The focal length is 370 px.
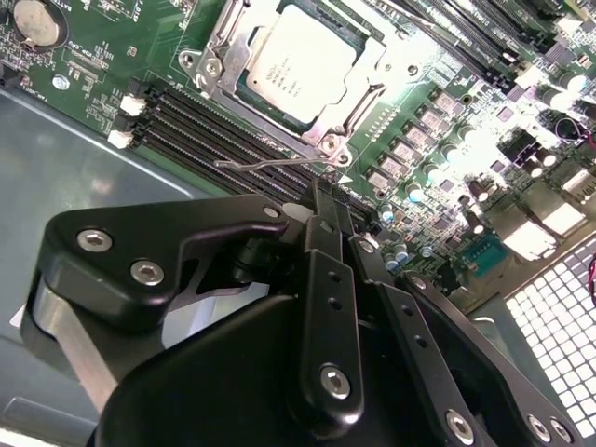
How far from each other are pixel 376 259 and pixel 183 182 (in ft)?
0.443

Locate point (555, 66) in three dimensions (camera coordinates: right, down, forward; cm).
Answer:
(12.3, -7.3, 17.3)

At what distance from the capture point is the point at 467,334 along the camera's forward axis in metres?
0.102

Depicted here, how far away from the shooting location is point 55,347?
7.7 cm

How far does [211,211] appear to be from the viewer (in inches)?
3.93

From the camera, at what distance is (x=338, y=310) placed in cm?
8.3

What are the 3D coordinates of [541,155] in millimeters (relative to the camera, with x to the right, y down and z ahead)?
(126, -33, 187)

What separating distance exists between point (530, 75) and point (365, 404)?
159 millimetres

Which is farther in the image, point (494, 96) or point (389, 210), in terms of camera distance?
point (389, 210)

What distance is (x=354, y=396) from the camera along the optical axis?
0.210 feet

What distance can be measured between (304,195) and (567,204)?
134 millimetres

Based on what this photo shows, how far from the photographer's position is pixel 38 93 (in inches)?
7.62

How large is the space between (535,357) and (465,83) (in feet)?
0.453

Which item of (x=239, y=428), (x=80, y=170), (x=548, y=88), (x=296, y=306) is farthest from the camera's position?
(x=80, y=170)

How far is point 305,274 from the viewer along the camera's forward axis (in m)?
0.093

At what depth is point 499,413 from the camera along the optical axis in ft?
0.272

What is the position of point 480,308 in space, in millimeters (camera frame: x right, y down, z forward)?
(110, 53, 219)

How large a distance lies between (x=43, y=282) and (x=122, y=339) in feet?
0.064

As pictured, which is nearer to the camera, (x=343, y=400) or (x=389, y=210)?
(x=343, y=400)

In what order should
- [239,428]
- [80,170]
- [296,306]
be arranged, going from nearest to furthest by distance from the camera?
[239,428]
[296,306]
[80,170]

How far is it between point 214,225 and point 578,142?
0.590 feet

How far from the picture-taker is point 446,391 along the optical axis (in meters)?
0.073

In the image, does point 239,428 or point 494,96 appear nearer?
point 239,428
